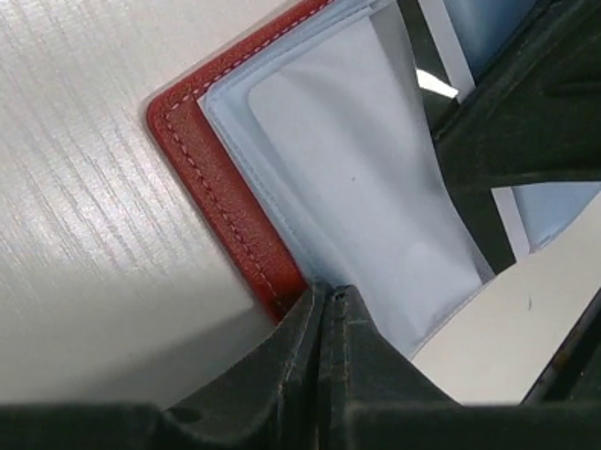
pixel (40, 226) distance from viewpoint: 4.3 inches.
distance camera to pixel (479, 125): 5.7 inches.
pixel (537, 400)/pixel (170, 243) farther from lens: Pixel (537, 400).
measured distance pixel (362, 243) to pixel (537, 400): 6.2 inches.
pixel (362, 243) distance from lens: 6.0 inches.
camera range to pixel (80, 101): 4.4 inches.
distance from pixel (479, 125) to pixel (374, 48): 1.3 inches.
